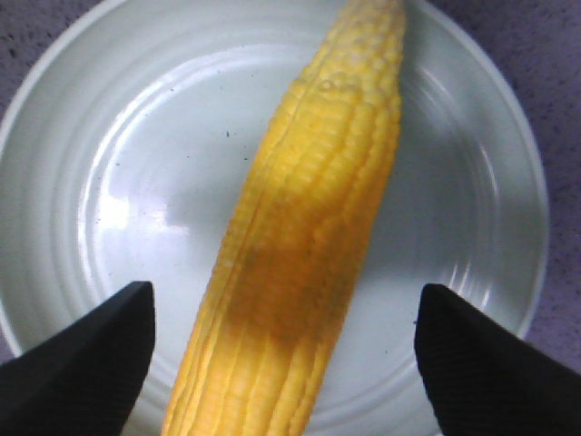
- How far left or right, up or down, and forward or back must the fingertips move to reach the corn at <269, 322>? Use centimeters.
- Left by 0.6 centimeters, down by 0.9 centimeters and forward by 0.9 centimeters.
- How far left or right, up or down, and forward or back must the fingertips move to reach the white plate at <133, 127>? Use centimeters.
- Left by 5.9 centimeters, up by 3.6 centimeters and forward by 7.1 centimeters.
